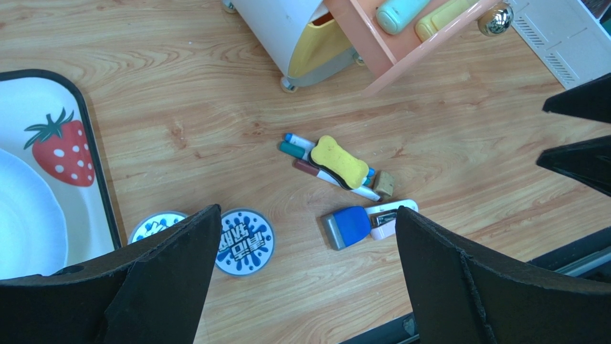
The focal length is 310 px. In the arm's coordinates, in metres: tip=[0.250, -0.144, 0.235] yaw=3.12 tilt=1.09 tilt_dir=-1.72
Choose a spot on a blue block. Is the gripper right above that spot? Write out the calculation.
Blue block: pixel (349, 226)
Spot straight below the gripper: (268, 225)
Error right in the image ≈ 0.102 m
Error up in the image ≈ 0.002 m
Image right, in the arm's axes = (cos(yaw), sin(yaw)) = (cos(3.12), sin(3.12)) = (-1.000, 0.022)
Image up, in the arm's axes = (-sin(yaw), cos(yaw)) = (-0.022, -1.000)
Move = error right · image right + error up · image up = 0.102 · (-1.000, 0.022) + 0.002 · (-0.022, -1.000) = (-0.102, 0.000) m
New position = tip + move = (0.250, -0.144) + (-0.102, 0.000) = (0.148, -0.144) m
Length of the move = √((-0.102)² + 0.000²) = 0.102 m
Lined up (within 0.02 m)? 0.102 ≥ 0.02, so no
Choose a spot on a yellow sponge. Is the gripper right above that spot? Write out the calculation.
Yellow sponge: pixel (338, 160)
Spot straight below the gripper: (268, 225)
Error right in the image ≈ 0.084 m
Error up in the image ≈ 0.078 m
Image right, in the arm's axes = (cos(yaw), sin(yaw)) = (cos(3.12), sin(3.12)) = (-1.000, 0.022)
Image up, in the arm's axes = (-sin(yaw), cos(yaw)) = (-0.022, -1.000)
Move = error right · image right + error up · image up = 0.084 · (-1.000, 0.022) + 0.078 · (-0.022, -1.000) = (-0.086, -0.076) m
New position = tip + move = (0.250, -0.144) + (-0.086, -0.076) = (0.164, -0.220) m
Length of the move = √((-0.086)² + (-0.076)²) = 0.115 m
Lined up (within 0.02 m)? 0.115 ≥ 0.02, so no
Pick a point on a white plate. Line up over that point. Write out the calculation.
White plate: pixel (25, 222)
Spot straight below the gripper: (268, 225)
Error right in the image ≈ -0.216 m
Error up in the image ≈ -0.003 m
Image right, in the arm's axes = (cos(yaw), sin(yaw)) = (cos(3.12), sin(3.12)) = (-1.000, 0.022)
Image up, in the arm's axes = (-sin(yaw), cos(yaw)) = (-0.022, -1.000)
Move = error right · image right + error up · image up = -0.216 · (-1.000, 0.022) + (-0.003) · (-0.022, -1.000) = (0.216, -0.002) m
New position = tip + move = (0.250, -0.144) + (0.216, -0.002) = (0.466, -0.146) m
Length of the move = √(0.216² + (-0.002)²) = 0.216 m
Lined up before moving (within 0.02 m)? 0.216 ≥ 0.02, so no
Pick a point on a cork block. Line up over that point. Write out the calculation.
Cork block: pixel (385, 184)
Spot straight below the gripper: (268, 225)
Error right in the image ≈ 0.151 m
Error up in the image ≈ 0.055 m
Image right, in the arm's axes = (cos(yaw), sin(yaw)) = (cos(3.12), sin(3.12)) = (-1.000, 0.022)
Image up, in the arm's axes = (-sin(yaw), cos(yaw)) = (-0.022, -1.000)
Move = error right · image right + error up · image up = 0.151 · (-1.000, 0.022) + 0.055 · (-0.022, -1.000) = (-0.152, -0.052) m
New position = tip + move = (0.250, -0.144) + (-0.152, -0.052) = (0.098, -0.196) m
Length of the move = √((-0.152)² + (-0.052)²) = 0.161 m
Lined up before moving (within 0.02 m)? 0.161 ≥ 0.02, so no
